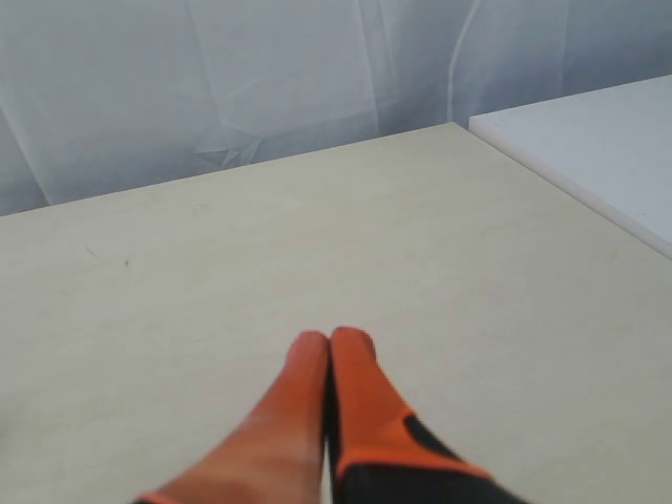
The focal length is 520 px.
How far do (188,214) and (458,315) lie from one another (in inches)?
12.99

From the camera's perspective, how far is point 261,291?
0.447 m

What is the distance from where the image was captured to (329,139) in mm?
750

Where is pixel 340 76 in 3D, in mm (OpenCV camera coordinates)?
(9, -210, 708)

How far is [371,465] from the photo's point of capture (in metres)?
0.067

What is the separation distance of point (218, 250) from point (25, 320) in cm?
17.3

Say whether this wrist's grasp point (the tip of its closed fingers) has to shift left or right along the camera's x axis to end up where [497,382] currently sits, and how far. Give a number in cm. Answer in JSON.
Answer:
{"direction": "right", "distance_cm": 10.6}

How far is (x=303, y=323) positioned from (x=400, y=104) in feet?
1.461

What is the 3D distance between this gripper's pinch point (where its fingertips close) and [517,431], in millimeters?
232

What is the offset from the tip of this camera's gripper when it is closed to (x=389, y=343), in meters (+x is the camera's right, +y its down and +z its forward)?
(0.040, 0.051, 0.257)

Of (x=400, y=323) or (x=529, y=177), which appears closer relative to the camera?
(x=400, y=323)

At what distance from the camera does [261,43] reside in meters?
0.661

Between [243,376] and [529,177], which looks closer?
[243,376]

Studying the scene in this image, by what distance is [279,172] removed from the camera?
65.4cm

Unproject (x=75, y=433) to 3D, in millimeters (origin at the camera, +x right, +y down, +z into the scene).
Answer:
(-169, 132, 341)

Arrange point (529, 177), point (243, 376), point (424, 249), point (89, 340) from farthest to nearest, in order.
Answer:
point (529, 177)
point (424, 249)
point (89, 340)
point (243, 376)

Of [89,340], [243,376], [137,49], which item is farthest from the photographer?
[137,49]

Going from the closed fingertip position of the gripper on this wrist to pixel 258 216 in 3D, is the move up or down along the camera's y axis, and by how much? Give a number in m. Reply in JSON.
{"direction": "up", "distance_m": 0.046}

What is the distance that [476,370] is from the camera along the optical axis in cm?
34.8

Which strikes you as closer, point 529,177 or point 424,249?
point 424,249

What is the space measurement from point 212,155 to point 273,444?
0.681 meters

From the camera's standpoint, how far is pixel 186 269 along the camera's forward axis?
490 mm

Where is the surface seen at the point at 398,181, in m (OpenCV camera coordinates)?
(0.074, -0.057, 0.598)

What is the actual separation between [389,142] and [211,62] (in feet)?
0.822

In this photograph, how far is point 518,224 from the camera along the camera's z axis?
0.491 meters

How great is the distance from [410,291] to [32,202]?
540 mm

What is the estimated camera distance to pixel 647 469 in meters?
0.278
